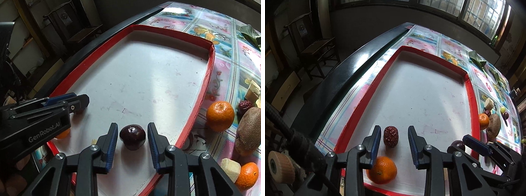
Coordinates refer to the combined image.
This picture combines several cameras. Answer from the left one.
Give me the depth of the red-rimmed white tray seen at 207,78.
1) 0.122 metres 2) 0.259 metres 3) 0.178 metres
1
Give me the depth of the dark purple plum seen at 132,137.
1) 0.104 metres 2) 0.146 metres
1
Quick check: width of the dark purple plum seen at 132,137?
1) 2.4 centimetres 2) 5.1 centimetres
1
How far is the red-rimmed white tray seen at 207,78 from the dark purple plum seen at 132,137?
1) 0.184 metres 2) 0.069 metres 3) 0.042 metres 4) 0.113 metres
4
